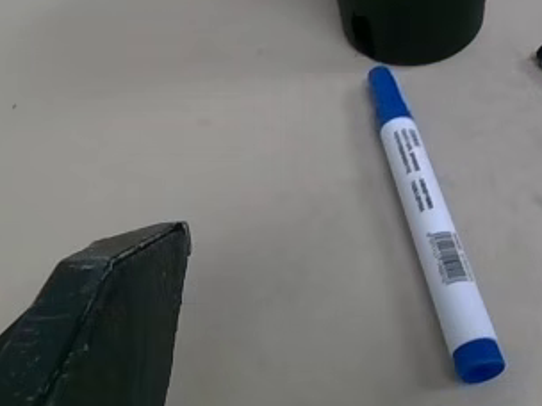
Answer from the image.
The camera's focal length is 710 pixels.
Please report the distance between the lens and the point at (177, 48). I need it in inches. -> 10.5
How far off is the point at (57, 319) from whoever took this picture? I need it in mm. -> 73
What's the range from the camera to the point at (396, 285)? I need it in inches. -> 7.5
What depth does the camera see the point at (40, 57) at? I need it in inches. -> 10.9
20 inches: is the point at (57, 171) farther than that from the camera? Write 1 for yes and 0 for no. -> 0
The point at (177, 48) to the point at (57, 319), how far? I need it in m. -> 0.207
